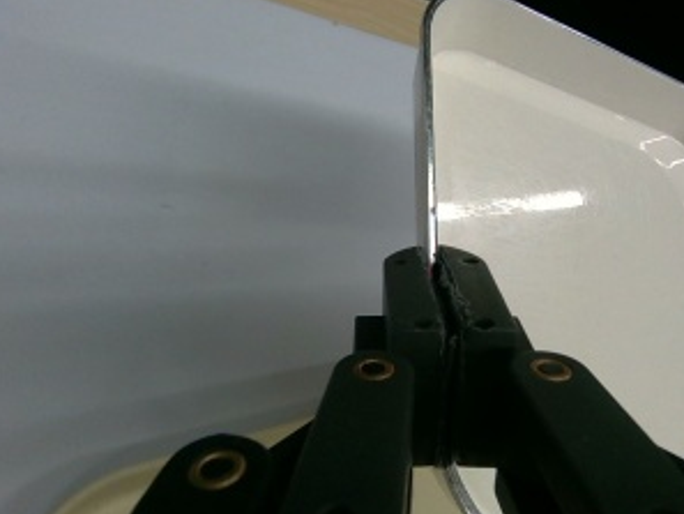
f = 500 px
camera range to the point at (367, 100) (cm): 31.3
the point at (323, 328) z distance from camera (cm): 22.8
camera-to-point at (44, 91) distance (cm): 20.8
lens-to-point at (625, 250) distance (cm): 16.2
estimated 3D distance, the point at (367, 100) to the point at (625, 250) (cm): 19.6
